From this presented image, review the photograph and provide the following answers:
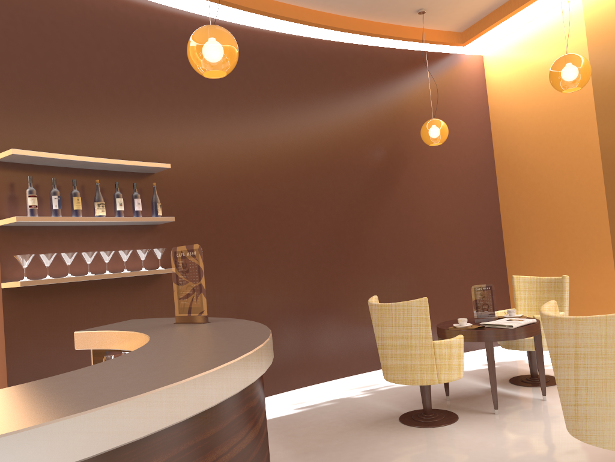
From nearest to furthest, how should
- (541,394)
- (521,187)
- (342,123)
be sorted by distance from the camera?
1. (541,394)
2. (342,123)
3. (521,187)

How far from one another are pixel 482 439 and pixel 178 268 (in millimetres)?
2488

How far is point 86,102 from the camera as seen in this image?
4220 millimetres

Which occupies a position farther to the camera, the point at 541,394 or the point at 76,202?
the point at 541,394

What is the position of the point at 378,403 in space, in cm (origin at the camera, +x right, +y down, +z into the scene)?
(66, 159, 493)

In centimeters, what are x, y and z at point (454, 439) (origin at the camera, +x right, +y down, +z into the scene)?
(106, 150, 383)

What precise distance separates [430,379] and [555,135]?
11.1 ft

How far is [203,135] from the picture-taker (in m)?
4.98

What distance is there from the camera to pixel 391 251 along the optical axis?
610 centimetres

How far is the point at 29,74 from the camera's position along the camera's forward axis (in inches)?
153

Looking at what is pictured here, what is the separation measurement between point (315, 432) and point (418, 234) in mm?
2839

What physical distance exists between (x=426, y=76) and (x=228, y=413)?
5.74 metres

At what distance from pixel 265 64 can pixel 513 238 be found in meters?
3.66

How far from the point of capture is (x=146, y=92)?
15.2 ft

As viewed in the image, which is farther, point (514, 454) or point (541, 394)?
point (541, 394)

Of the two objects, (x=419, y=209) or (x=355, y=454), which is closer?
(x=355, y=454)

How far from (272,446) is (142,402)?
3.04m

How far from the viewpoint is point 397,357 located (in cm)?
414

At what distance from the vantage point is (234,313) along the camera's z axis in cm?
501

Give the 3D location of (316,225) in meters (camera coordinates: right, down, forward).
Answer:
(0.10, -0.06, 5.66)

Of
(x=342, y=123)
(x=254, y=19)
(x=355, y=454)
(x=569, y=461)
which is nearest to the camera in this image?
(x=569, y=461)

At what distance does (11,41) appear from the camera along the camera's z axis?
3.81 meters

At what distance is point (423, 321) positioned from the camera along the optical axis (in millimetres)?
4022
